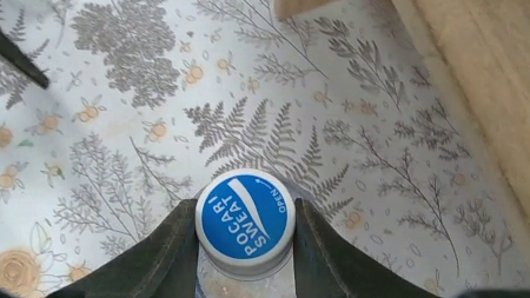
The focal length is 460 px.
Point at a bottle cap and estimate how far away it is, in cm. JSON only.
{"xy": [246, 207], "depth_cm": 13.0}
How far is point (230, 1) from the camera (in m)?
0.419
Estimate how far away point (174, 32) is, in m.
0.413
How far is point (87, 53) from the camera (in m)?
0.409
